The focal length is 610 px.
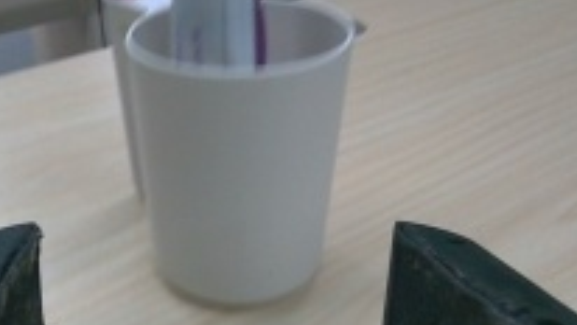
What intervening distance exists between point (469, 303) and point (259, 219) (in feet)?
0.419

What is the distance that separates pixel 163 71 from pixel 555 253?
7.13 inches

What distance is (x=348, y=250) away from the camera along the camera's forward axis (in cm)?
26.4

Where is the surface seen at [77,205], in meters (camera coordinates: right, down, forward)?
(-0.103, 0.021, 0.284)

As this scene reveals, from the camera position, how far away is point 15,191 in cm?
29.3

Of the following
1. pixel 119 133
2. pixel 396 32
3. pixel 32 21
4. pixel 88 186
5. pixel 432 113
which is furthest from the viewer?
pixel 32 21

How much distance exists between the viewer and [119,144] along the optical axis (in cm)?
34.0

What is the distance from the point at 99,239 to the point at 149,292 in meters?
0.044

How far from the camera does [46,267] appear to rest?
0.796ft

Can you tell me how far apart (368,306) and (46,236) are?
0.471 ft

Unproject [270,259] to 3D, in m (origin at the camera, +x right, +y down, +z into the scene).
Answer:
(-0.007, 0.035, 0.218)

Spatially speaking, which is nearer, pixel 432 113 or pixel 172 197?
pixel 172 197

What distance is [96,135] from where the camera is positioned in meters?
0.349

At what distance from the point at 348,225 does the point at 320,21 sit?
0.095m

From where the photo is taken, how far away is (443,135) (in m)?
0.358

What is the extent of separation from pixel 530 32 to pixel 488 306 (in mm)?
466

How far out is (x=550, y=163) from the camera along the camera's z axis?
334 millimetres

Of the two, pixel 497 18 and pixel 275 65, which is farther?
pixel 497 18

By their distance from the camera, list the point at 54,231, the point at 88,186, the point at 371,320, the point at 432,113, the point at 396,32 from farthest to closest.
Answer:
the point at 396,32 → the point at 432,113 → the point at 88,186 → the point at 54,231 → the point at 371,320

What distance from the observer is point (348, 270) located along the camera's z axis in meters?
0.253

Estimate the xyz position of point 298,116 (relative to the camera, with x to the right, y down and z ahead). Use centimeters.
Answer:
(0.2, -1.4, 19.2)

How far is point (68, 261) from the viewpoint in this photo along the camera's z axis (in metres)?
0.247

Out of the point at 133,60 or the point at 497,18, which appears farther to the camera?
the point at 497,18
